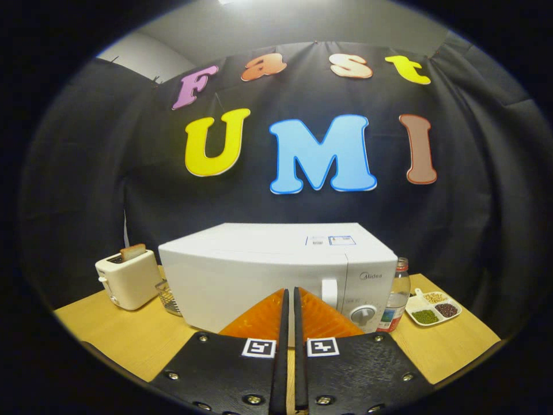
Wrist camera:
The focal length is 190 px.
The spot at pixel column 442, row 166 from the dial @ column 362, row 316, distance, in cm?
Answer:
Around 65.2 centimeters.
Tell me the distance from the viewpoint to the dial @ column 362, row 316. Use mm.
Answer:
Around 208 millimeters.
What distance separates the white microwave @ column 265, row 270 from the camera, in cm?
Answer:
Around 23.4 centimeters.
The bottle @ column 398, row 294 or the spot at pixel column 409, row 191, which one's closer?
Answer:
The bottle @ column 398, row 294.
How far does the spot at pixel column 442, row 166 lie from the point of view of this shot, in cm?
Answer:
Around 47.2 centimeters.
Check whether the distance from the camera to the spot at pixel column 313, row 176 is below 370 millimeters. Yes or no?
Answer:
No.
